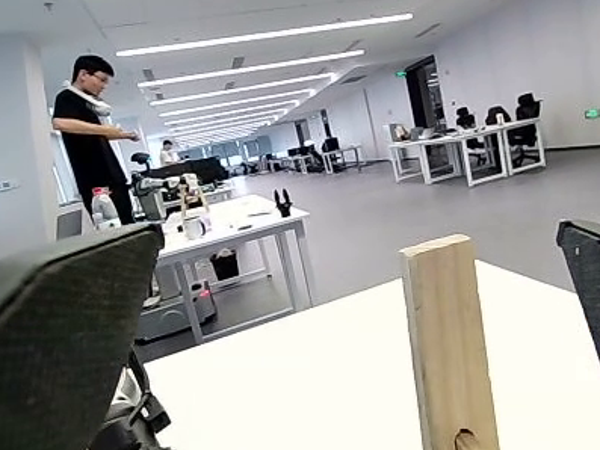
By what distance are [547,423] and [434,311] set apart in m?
0.333

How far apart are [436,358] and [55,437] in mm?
143

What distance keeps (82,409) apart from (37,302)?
21mm

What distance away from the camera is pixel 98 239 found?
8.2cm

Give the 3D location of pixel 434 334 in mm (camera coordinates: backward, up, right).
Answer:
(-179, -44, 54)

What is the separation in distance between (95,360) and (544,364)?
54.1cm

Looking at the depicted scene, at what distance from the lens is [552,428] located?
0.406m

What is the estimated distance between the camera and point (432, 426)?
0.183 m

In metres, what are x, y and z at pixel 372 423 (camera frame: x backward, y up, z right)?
(-0.496, -0.214, 0.079)

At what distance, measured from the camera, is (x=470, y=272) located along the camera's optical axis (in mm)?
180

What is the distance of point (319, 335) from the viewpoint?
75.7 cm

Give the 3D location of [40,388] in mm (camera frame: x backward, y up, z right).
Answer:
(-66, -22, -34)

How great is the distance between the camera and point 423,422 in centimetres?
18.7

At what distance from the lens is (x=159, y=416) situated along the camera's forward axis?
34.4cm

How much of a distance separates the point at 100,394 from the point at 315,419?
501 mm

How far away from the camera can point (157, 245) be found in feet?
0.322

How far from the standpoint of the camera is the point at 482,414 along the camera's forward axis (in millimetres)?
183
